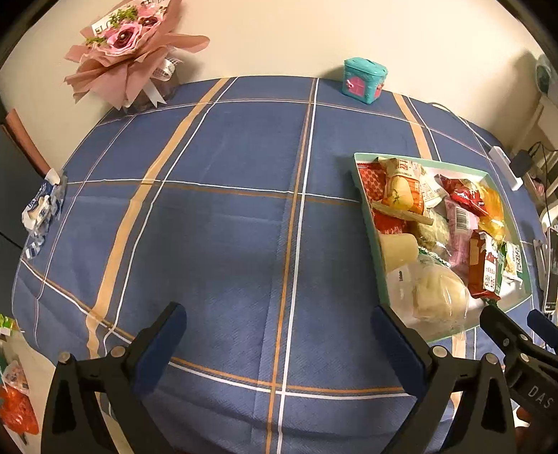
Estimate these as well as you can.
In this picture, how far from the camera is the tablecloth seen at (224, 218)? Measure in m. -> 0.25
How far does the camera sit from the point at (253, 357)? Measure in m. -> 0.17
What's the distance between the tablecloth seen at (224, 218) and the point at (356, 271)? Measure in m. -> 0.16
